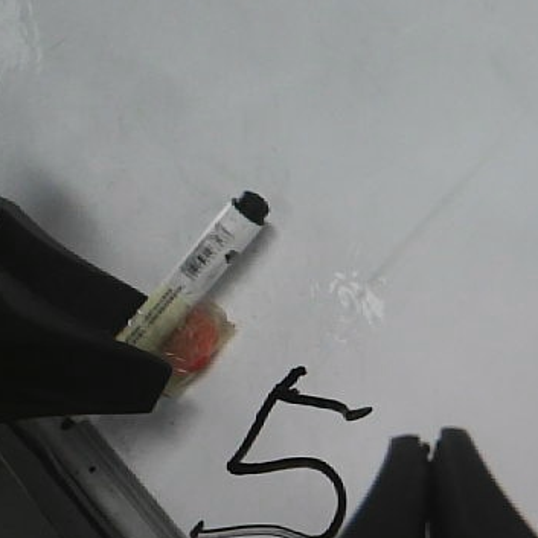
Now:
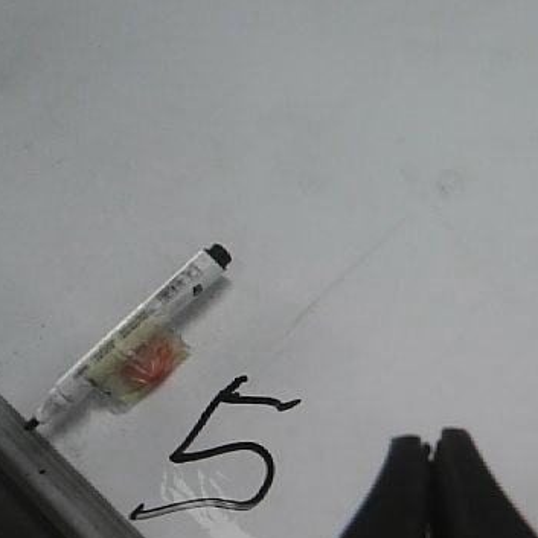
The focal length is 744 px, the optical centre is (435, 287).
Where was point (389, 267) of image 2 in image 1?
[478, 221]
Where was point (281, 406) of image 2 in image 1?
[348, 413]
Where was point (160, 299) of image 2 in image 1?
[187, 273]
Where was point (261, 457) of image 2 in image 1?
[329, 481]
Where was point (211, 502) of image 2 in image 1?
[277, 530]
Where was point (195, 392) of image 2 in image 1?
[247, 383]
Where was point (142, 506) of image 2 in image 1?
[202, 524]
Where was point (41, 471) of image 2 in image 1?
[92, 468]
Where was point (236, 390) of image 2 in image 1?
[295, 386]
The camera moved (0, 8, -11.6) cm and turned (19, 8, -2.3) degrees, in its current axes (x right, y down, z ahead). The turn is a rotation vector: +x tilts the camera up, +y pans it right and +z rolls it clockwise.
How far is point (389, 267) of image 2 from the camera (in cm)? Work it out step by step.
In image 1: (478, 221)
Lens distortion: small
Without the rotation = (478, 221) rotated by (-19, -8, 2.3) degrees = (370, 472)
Disparity in y = 472 - 267 = 205 px
Pixels from centre = 472 - 287 = 185 px
Depth = (focal length × move down - pixels from centre × move ahead) / disparity = (744 × 8 - 185 × (-11.6)) / 205 = (5952 - (-2146)) / 205 = 8098 / 205 = 39.5 cm
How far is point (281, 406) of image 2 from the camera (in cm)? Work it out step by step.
In image 1: (348, 413)
Lens distortion: small
Without the rotation = (348, 413) rotated by (-19, -8, 2.3) degrees = (210, 695)
Disparity in y = 695 - 406 = 289 px
Pixels from centre = 695 - 287 = 408 px
Depth = (focal length × move down - pixels from centre × move ahead) / disparity = (744 × 8 - 408 × (-11.6)) / 289 = (5952 - (-4732.8)) / 289 = 10684.8 / 289 = 37.0 cm
